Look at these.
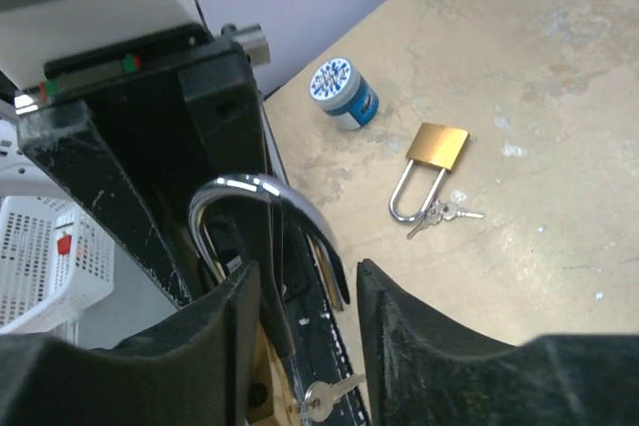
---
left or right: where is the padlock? Right.
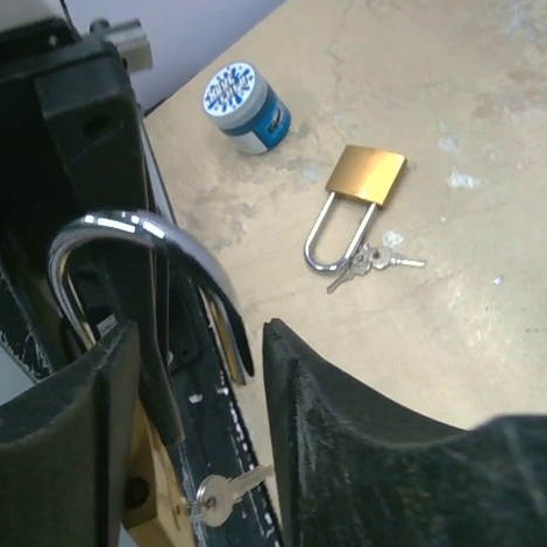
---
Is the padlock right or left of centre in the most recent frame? Right.
